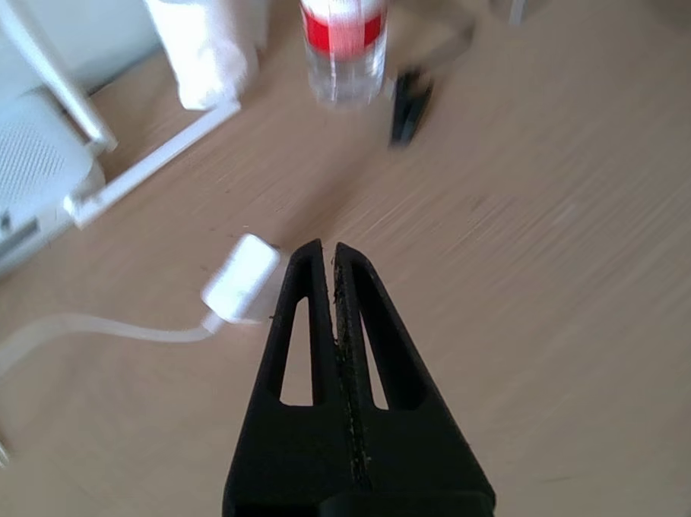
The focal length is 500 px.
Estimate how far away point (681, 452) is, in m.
0.300
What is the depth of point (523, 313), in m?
0.345
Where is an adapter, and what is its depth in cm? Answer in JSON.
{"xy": [242, 279], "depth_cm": 33.0}
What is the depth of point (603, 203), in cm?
36.9
